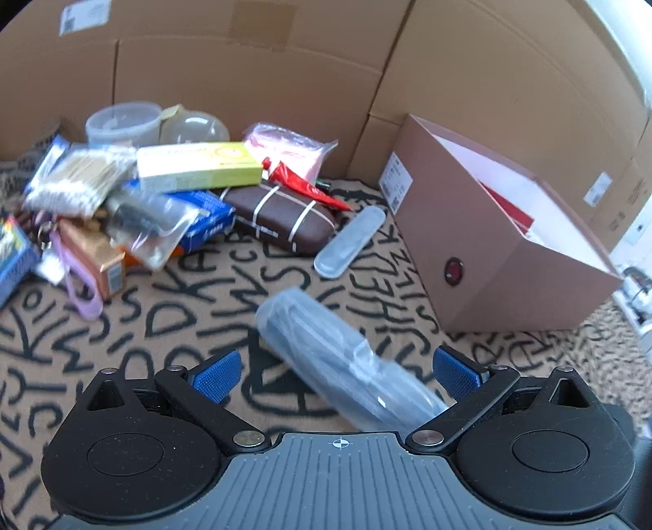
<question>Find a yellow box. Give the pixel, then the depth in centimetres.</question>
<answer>(x=196, y=165), 24.3 cm</answer>
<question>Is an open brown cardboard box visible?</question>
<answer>yes</answer>
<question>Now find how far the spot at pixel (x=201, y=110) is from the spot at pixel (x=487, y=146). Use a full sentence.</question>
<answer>Taking depth into account, the spot at pixel (x=487, y=146) and the spot at pixel (x=201, y=110) are 42.4 cm apart.</answer>
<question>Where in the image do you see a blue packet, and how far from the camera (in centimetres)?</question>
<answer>(x=208, y=224), 22.6 cm</answer>
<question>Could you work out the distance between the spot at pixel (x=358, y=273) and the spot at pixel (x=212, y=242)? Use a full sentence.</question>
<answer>In the real scene, the spot at pixel (x=358, y=273) and the spot at pixel (x=212, y=242) are separated by 14.2 cm, point to point.</answer>
